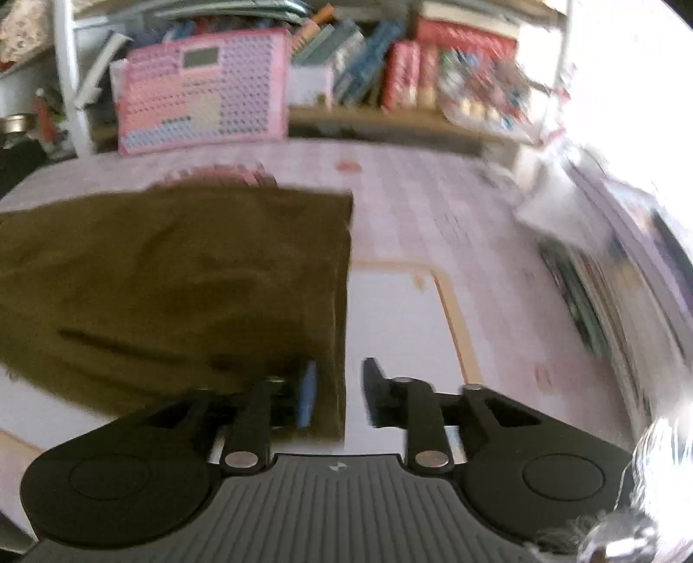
which of pixel (275, 525) and pixel (136, 395) does the camera see from farther away -> Pixel (136, 395)
Check if pixel (384, 266) is closer to camera than pixel (392, 139). -> Yes
does pixel (103, 141) sit closer to the lens than pixel (376, 162) does -> No
depth from camera for pixel (366, 156)
Roughly is fine. -> 46 cm
Judging from the image, how far is pixel (275, 525) from pixel (136, 395)? Roughly is fine. -> 15 cm
Tell me the distance between pixel (384, 266) and pixel (103, 141). Roughly is fine. -> 67 cm
